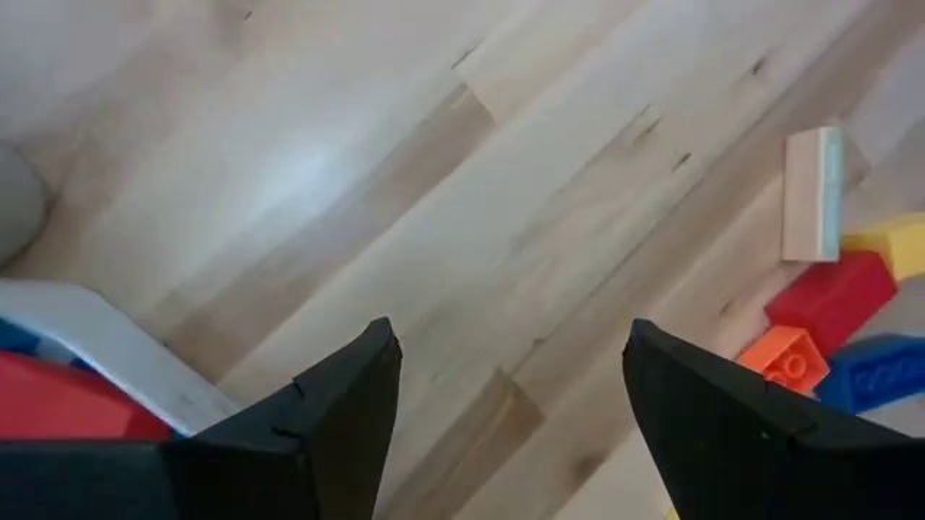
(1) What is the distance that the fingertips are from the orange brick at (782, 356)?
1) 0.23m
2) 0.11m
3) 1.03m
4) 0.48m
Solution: 1
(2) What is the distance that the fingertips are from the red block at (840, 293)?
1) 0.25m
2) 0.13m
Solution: 1
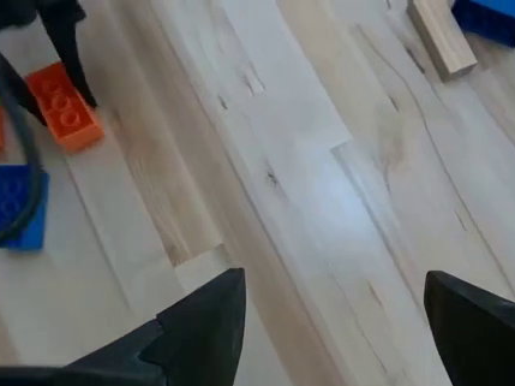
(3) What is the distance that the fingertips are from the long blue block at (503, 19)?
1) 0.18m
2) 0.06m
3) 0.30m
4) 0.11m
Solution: 3
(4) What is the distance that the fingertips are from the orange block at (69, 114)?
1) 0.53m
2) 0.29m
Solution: 2
